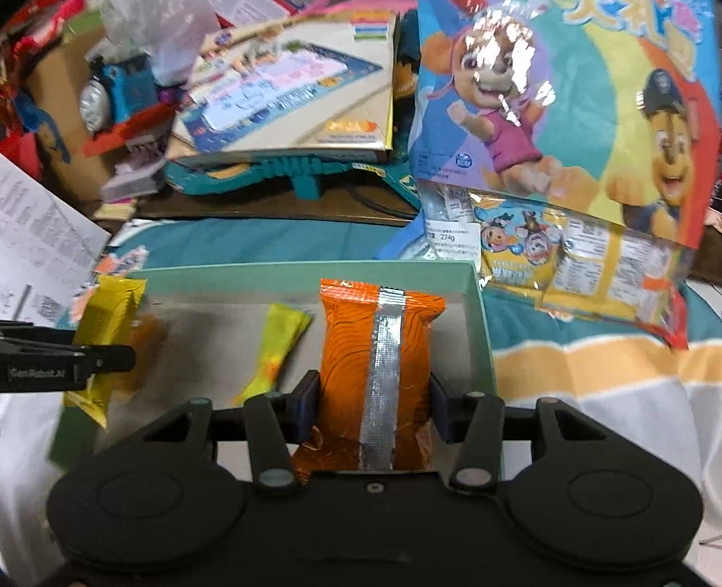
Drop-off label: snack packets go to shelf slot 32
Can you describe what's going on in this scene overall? A black gripper in the foreground is positioned around a wrapped packet at a shallow open box, while another black gripper at the left is by a second packet. Behind the box is a cluttered area with a large cartoon dog bag, a boxed item, toys and plastic wrapping. Patterned fabric lies beneath and around the box.
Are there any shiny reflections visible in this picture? Yes, bright glare shows on the glossy plastic of the big cartoon bag at the upper right.
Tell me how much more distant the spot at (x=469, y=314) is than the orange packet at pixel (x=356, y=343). 156 millimetres
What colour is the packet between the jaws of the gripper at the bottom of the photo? It is orange, with a silver strip down the middle.
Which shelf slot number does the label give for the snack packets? The label says snack packets go to shelf slot 32.
